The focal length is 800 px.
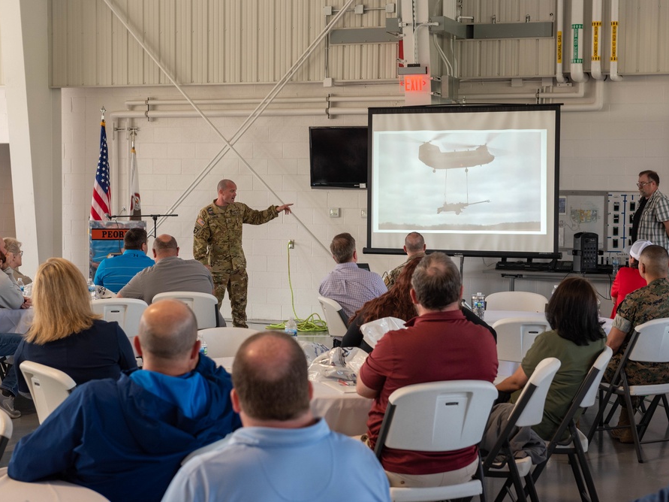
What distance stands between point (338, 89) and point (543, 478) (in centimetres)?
575

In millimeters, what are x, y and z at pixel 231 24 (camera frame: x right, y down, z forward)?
(-1187, -2613, 9215)

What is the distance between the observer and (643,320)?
4635 mm

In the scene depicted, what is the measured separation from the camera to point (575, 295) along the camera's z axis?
11.8 ft

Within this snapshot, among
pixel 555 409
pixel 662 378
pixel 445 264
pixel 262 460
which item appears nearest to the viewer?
pixel 262 460

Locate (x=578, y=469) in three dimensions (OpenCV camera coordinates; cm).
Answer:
(114, 102, 373)

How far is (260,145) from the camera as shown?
9.25 meters

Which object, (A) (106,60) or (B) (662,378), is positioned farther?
(A) (106,60)

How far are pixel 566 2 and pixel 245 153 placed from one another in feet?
12.8

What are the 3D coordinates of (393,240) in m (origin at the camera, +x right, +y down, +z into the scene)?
(0.61, -0.10, 8.24)

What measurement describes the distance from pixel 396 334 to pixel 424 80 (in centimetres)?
549

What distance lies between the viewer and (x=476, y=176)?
7.96 metres

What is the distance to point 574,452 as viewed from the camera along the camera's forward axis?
365cm

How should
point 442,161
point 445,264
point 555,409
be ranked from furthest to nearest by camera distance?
point 442,161
point 555,409
point 445,264

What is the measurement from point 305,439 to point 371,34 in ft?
25.2

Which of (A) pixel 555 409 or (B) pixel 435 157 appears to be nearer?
(A) pixel 555 409

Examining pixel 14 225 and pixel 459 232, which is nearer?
pixel 459 232

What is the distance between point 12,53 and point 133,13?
1.50 metres

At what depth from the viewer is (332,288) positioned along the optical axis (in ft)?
18.0

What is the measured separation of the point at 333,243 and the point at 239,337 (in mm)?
1574

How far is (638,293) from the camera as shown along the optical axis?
468 centimetres

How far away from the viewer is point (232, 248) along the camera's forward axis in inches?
321

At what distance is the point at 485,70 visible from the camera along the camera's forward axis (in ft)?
28.1
